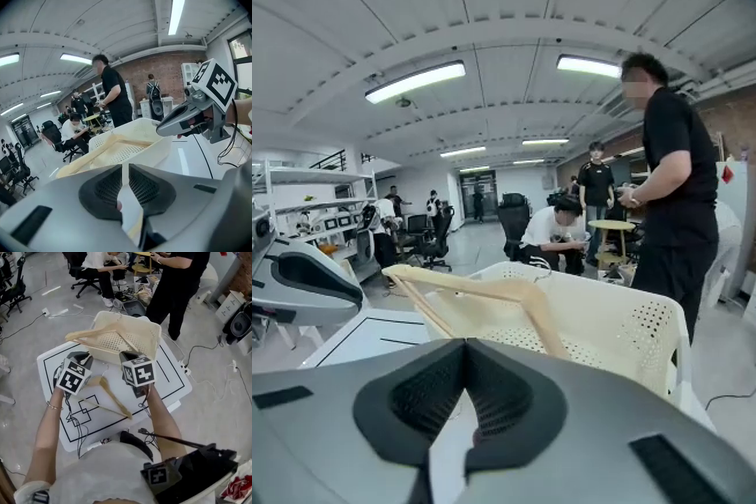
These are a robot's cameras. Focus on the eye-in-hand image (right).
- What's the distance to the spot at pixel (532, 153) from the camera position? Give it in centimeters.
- 540.9 cm.
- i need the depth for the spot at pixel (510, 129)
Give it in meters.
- 4.223 m.
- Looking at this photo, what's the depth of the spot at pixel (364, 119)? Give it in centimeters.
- 215.8 cm.
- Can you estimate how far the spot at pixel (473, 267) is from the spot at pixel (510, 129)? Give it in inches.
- 149.8 in.
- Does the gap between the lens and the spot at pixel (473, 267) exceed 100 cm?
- Yes.
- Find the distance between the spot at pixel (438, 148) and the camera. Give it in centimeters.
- 478.9 cm.
